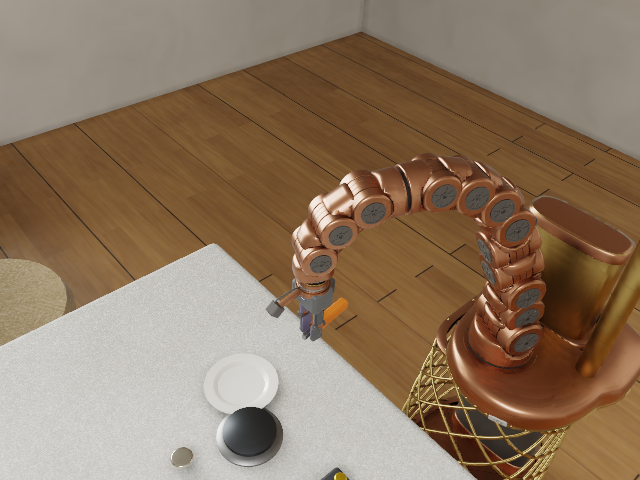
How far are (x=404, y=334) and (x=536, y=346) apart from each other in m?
1.156

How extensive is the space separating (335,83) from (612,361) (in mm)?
3321

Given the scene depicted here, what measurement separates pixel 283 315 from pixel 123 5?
9.172 ft

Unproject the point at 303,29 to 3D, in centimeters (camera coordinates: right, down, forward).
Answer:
(-12.8, -163.4, 473.1)

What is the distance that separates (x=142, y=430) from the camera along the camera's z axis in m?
1.376

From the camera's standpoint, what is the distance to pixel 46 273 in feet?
7.032

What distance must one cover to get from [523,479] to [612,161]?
273.9 cm

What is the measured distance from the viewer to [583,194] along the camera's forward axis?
351.2 cm

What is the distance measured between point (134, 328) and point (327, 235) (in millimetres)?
776

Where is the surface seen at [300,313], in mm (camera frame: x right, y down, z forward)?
(-40, 151, 1254)

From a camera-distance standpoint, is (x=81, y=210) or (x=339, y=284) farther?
(x=81, y=210)

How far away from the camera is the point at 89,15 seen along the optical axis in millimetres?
3560

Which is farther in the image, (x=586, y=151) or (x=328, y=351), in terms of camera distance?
(x=586, y=151)

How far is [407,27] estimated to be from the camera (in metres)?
4.788

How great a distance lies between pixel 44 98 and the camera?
3637 millimetres

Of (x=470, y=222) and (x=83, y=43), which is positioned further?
(x=83, y=43)

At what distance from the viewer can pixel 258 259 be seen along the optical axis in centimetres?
296.8

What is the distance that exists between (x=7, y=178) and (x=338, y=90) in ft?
7.292

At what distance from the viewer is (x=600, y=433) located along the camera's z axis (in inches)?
91.37

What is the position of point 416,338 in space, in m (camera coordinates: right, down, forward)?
(0.417, 0.426, 2.635)

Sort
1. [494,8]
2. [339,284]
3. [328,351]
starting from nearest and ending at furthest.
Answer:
[328,351] → [339,284] → [494,8]

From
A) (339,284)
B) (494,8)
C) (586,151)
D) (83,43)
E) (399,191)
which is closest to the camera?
(399,191)

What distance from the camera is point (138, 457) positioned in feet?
4.352
